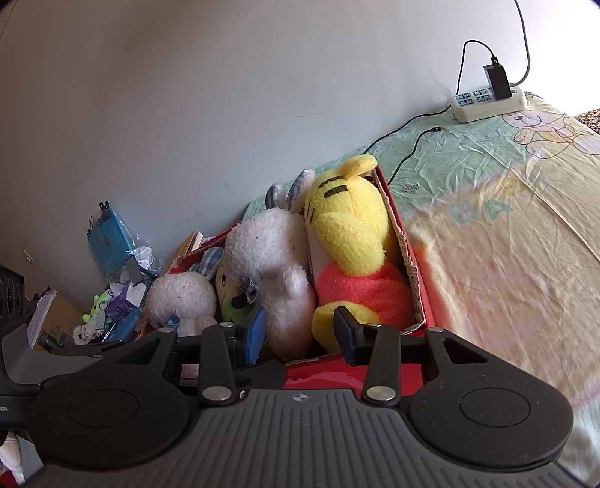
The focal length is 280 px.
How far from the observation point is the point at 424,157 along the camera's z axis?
449 mm

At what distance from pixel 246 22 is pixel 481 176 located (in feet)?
1.78

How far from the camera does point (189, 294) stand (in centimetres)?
24.8

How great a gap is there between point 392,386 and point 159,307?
24.4cm

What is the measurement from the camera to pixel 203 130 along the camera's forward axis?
2.032 feet

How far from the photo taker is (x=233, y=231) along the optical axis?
22.0cm

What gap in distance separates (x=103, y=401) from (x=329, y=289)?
152 mm

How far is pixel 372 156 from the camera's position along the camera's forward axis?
0.635ft

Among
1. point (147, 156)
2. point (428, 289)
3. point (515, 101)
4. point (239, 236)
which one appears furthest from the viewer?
point (147, 156)

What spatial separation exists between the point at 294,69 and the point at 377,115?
211 millimetres

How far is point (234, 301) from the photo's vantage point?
24.2 cm

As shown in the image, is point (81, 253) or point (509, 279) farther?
point (81, 253)

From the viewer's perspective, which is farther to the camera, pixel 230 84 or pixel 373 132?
pixel 373 132

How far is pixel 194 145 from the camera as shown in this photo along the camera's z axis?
2.120 ft

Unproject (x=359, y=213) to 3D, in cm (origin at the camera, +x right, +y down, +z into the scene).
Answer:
(3.6, -1.9, 17.6)

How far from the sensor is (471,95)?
0.45 meters

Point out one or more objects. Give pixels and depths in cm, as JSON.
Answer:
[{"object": "bed", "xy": [499, 240], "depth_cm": 25.6}, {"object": "white power strip", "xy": [488, 103], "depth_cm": 39.9}]

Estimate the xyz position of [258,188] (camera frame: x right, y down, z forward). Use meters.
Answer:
(-0.113, -0.143, 0.718)
